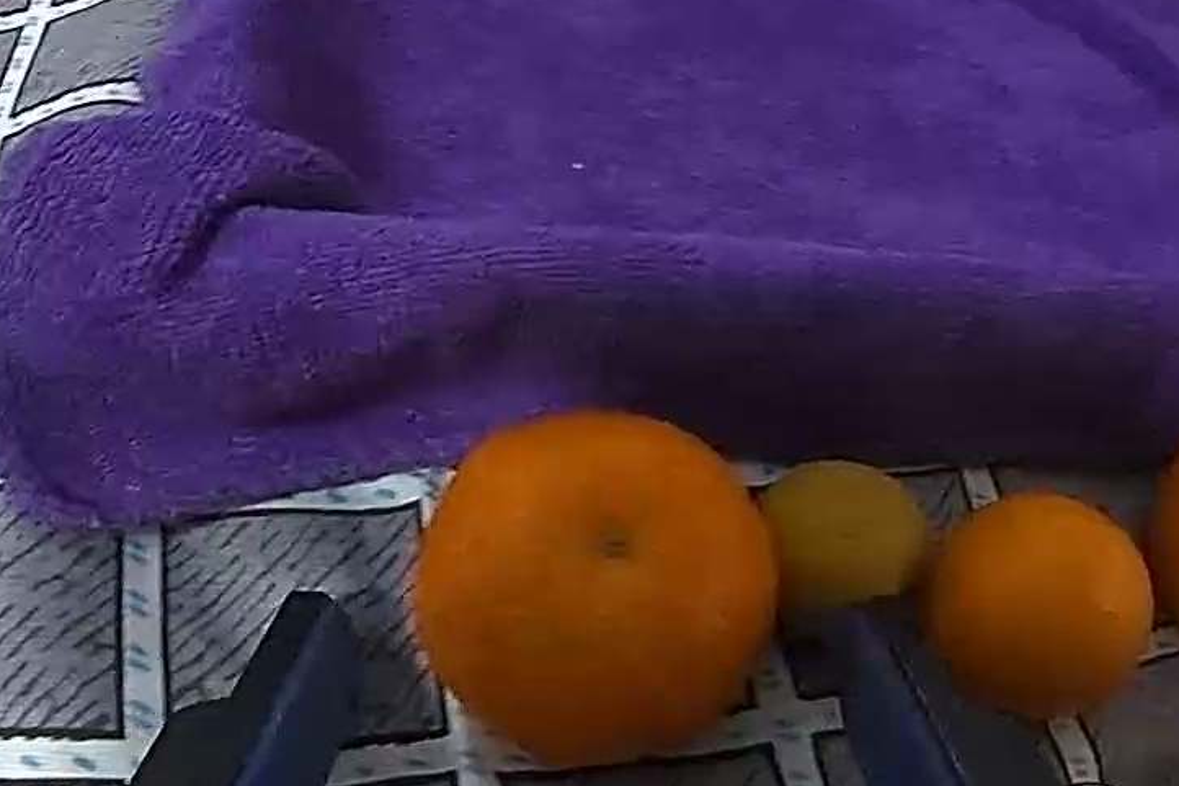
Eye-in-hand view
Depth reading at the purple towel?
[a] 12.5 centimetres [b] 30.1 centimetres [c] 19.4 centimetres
c
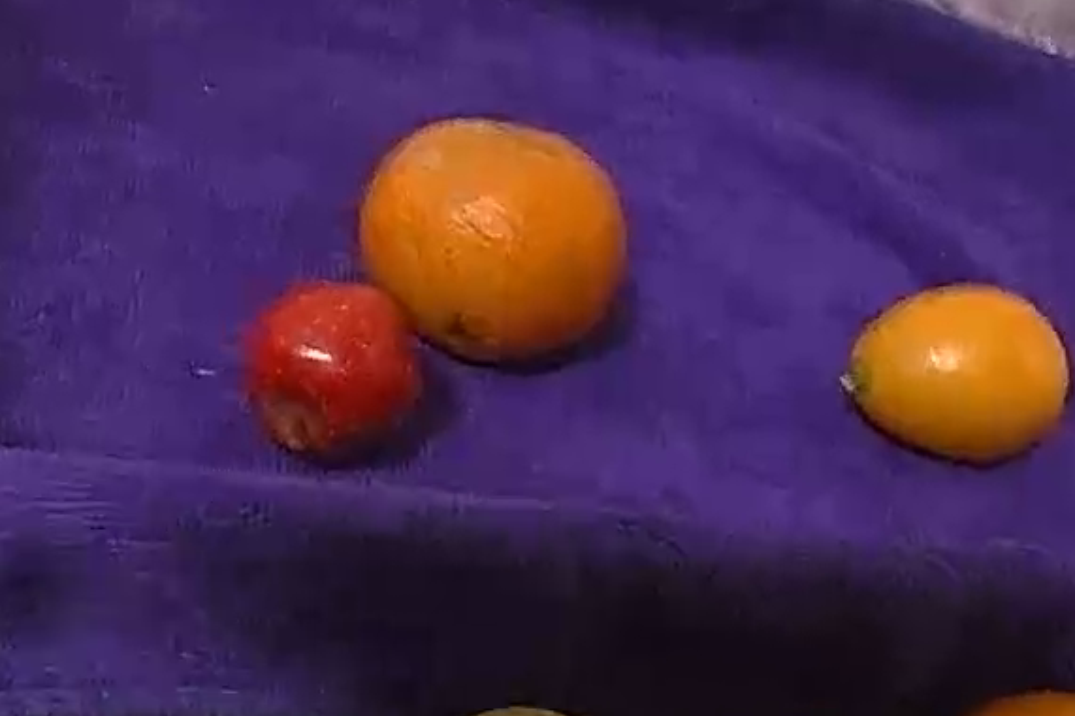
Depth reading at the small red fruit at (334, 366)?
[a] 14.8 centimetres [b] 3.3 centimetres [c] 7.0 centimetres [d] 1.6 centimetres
a
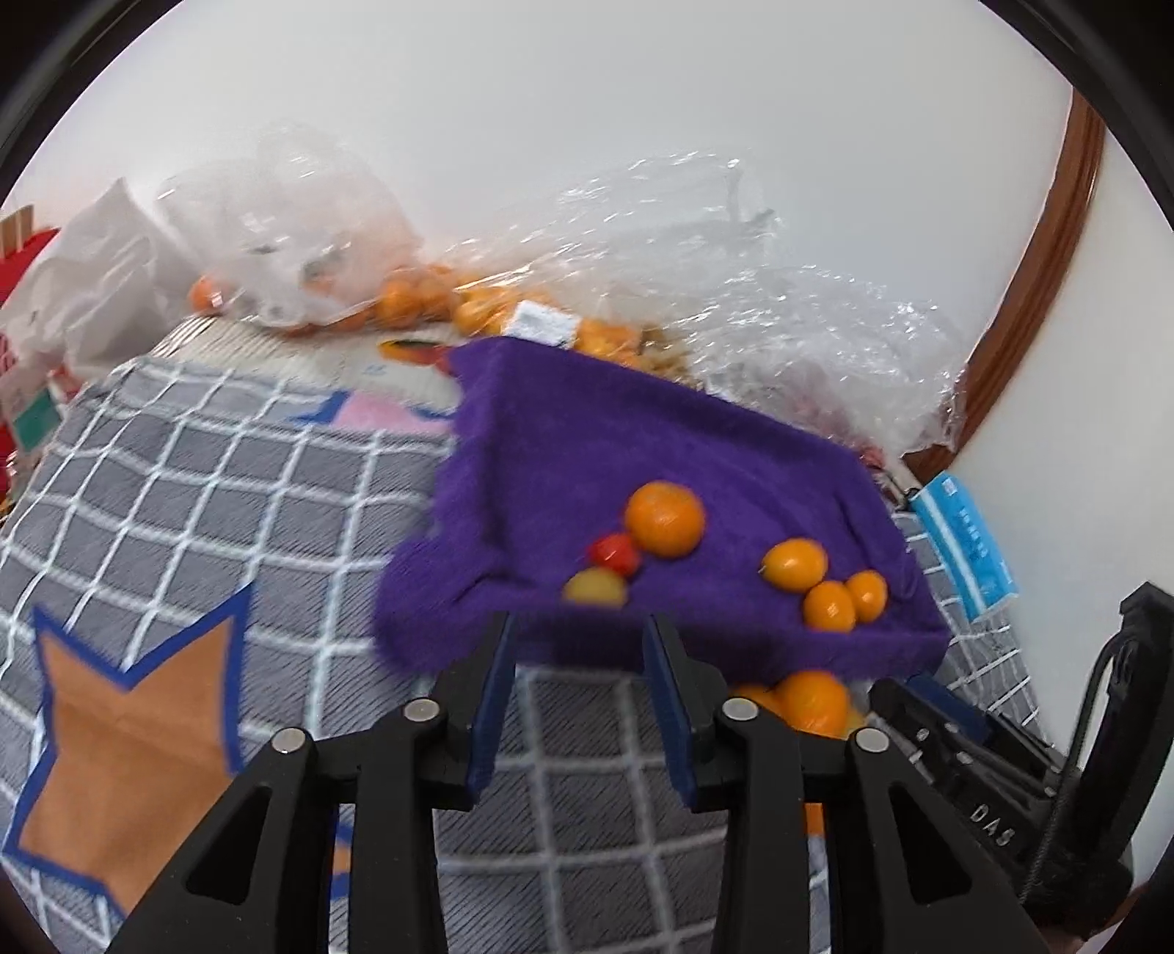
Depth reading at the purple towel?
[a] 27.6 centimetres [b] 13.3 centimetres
a
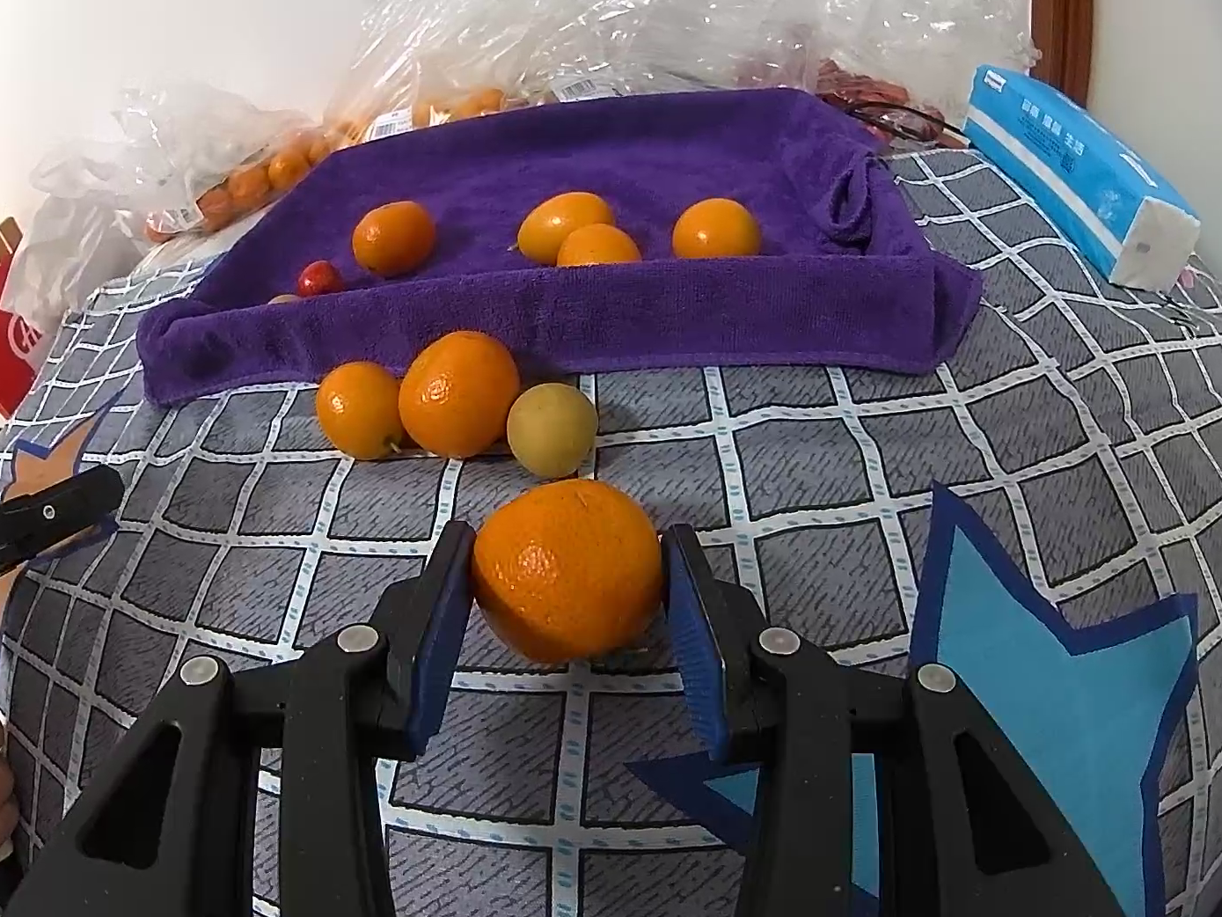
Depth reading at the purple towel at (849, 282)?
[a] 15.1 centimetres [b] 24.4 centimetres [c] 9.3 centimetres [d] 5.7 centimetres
a
